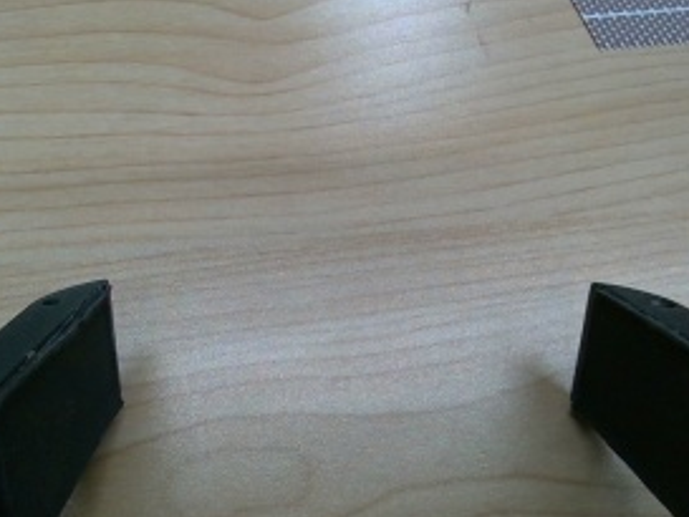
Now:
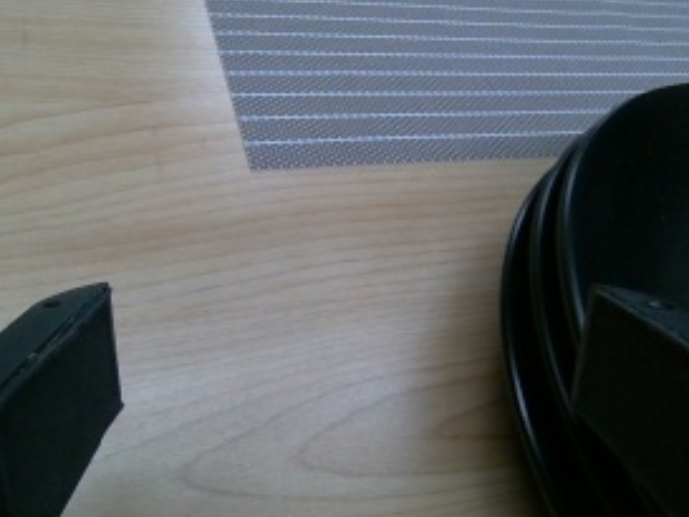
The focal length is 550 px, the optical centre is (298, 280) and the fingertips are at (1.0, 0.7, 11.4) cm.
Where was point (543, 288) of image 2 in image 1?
out of view
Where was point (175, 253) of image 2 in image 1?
[528, 147]
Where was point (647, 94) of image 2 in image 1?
out of view
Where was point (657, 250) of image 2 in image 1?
out of view
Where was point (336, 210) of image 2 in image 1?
out of view
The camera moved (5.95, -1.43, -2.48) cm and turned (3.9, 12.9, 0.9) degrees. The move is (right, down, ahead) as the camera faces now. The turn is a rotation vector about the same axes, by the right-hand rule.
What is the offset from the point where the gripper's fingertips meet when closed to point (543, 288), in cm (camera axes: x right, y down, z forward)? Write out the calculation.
In image 1: out of view, so can't triangulate
Depth by eye ≈ 12.3 cm
Right of the camera = (x - centre x) * depth / focal length = (543 - 298) * 12.3 / 550 = 5.5 cm
Down from the camera = (y - centre y) * depth / focal length = (288 - 280) * 12.3 / 550 = 0.2 cm
From the fingertips = (right, down, depth) - fingertips = (5.5, 0.2, 12.3) - (1.0, 0.7, 11.4) = (4.5, -0.5, 0.9) cm
If I closed now, would that point be between the fingertips? maybe
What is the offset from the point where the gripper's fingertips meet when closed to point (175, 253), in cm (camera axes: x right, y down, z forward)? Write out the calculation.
In image 1: (528, 147)
Lens distortion: small
With the camera's turn undone = (528, 147) rotated by (-3.9, -12.9, -0.9) degrees = (389, 191)
Disparity in x = 389 - 175 = 214 px
Pixels from centre = 389 - 298 = 91 px
Depth = (focal length * move right - pixels from centre * move ahead) / disparity = (550 * 5.95 - 91 * (-2.48)) / 214 = (3272.5 - (-225.68)) / 214 = 3498.18 / 214 = 16.3 cm
Right of the camera = (x - centre x) * depth / focal length = (175 - 298) * 16.3 / 550 = -3.6 cm
Down from the camera = (y - centre y) * depth / focal length = (253 - 280) * 16.3 / 550 = -0.8 cm
From the fingertips = (right, down, depth) - fingertips = (-3.6, -0.8, 16.3) - (1.0, 0.7, 11.4) = (-4.6, -1.5, 4.9) cm
If I closed now, would that point be between the fingertips? no
